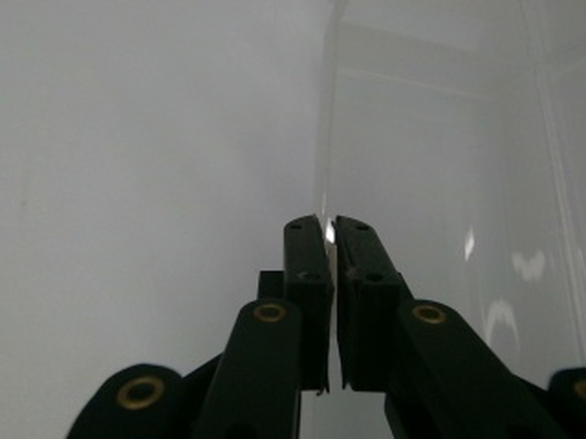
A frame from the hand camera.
Tell me the distance from the camera to the point at 222,134. Tell me briefly.

Around 16.2 centimetres.

Tell me the depth offset from the point at 130,149 to the point at 546,275. Answer in a sentence.

The point at 546,275 is farther by 2.4 centimetres.

Which one's nearer, the point at 52,410 or the point at 511,196? Tell me briefly.

The point at 52,410, by the look of it.

How far does the camera sit from the point at 405,66? Tell me briefly.

19.4 centimetres or so.

So how far away from us is the point at 390,105 in this picture? Answer in a sentence.

It's about 18.5 centimetres away.

